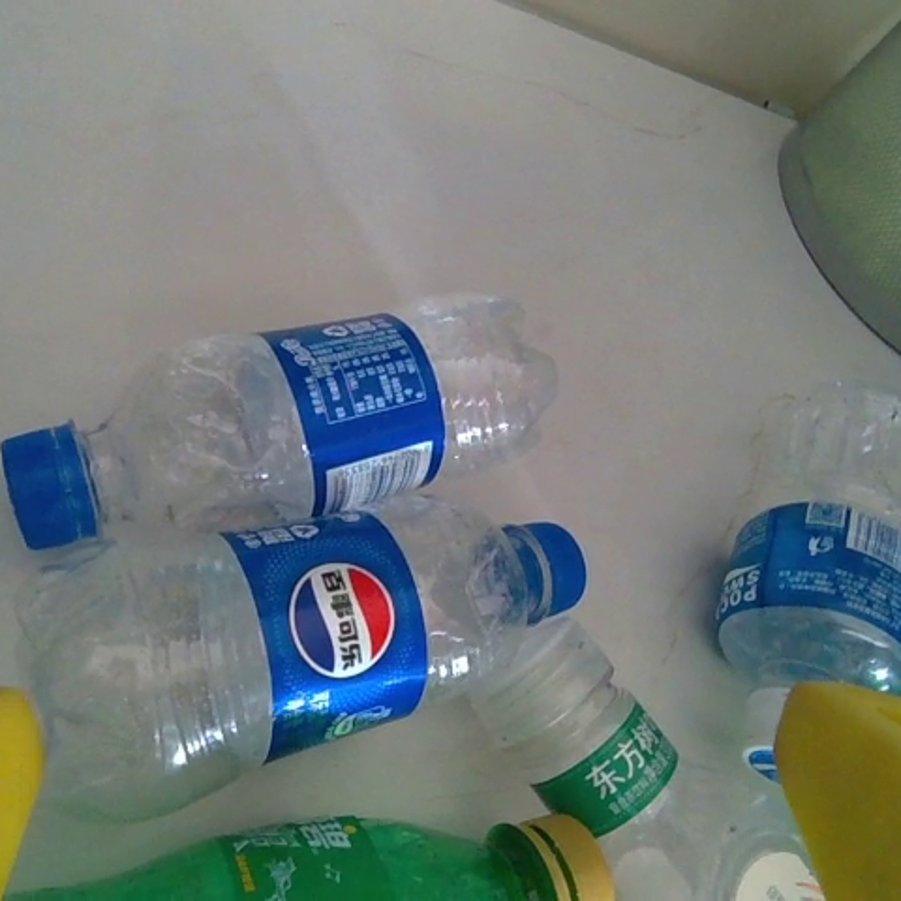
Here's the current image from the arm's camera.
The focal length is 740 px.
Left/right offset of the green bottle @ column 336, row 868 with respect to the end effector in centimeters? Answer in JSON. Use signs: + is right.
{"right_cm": -1.4}
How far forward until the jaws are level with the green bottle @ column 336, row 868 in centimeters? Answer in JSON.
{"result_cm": 3.2}
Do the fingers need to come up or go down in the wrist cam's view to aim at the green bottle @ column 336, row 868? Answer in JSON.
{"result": "down"}
